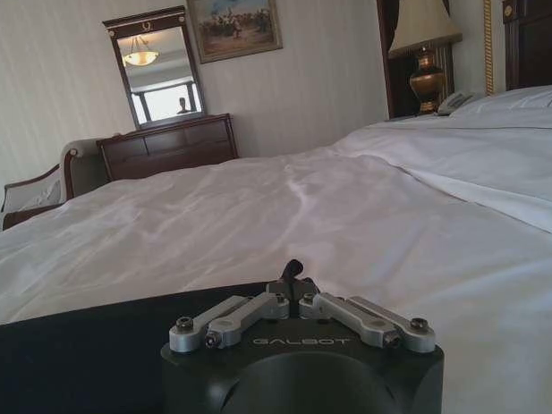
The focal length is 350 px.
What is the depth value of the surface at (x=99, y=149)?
116.4 in.
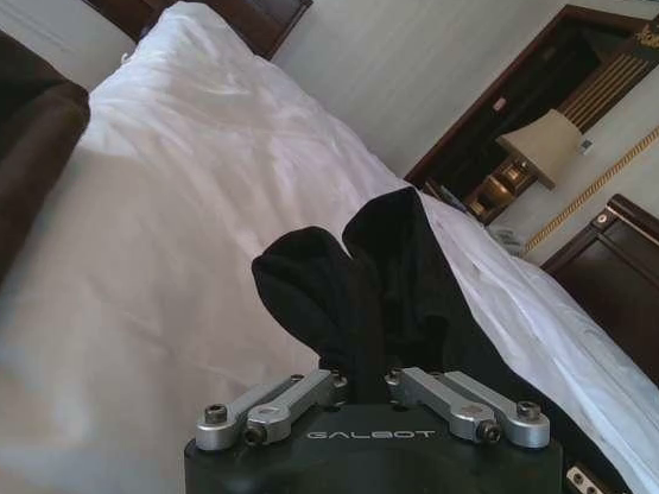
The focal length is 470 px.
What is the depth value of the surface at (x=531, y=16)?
137.0 in.
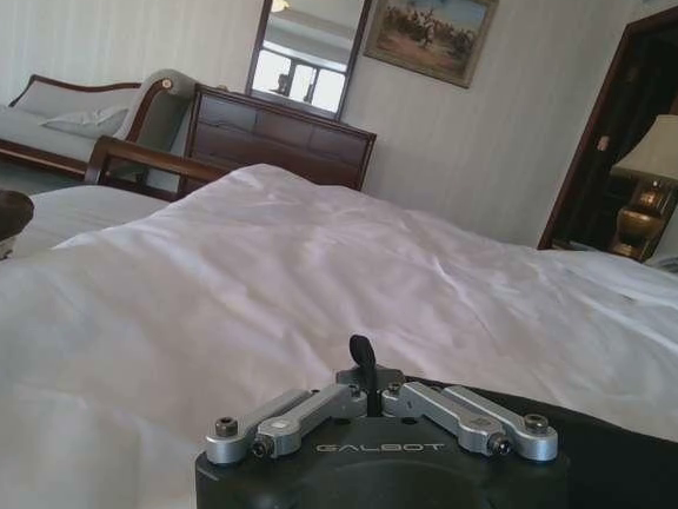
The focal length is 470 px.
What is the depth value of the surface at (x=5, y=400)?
7.6 in.
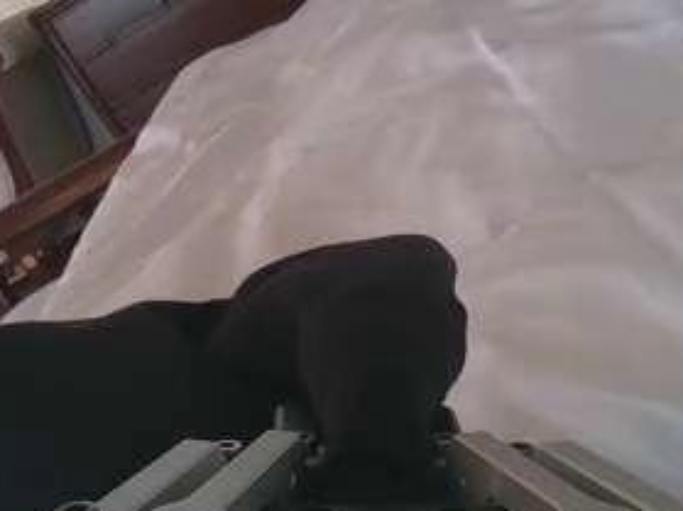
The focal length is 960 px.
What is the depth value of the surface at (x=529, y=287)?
16.1 in.
